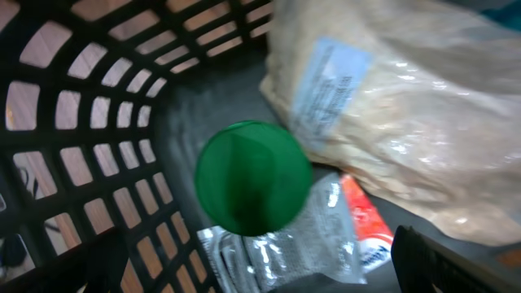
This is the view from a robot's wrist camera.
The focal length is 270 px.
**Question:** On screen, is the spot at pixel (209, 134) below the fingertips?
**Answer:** No.

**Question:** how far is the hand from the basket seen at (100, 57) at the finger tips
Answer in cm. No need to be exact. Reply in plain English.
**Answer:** The gap from the gripper tips to the basket seen at (100, 57) is around 13 cm.

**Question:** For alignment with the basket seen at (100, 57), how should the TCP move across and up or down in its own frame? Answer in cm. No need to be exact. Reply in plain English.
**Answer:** The alignment correction needed for the basket seen at (100, 57) in the gripper's own frame is 9 cm left and 5 cm up.

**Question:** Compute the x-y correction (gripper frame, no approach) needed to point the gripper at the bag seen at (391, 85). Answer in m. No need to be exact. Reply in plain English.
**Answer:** To center the bag seen at (391, 85) on the tool axis, the gripper moves 0.07 m right and 0.04 m up.

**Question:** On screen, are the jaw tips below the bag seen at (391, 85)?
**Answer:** Yes.

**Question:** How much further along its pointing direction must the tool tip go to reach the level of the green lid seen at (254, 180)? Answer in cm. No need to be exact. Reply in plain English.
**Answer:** In the pointing direction, the distance still to close between the jaws and the green lid seen at (254, 180) is 5 cm.

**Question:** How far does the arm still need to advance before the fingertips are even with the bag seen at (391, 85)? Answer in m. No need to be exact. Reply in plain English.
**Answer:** In the pointing direction, the distance still to close between the jaws and the bag seen at (391, 85) is 0.08 m.

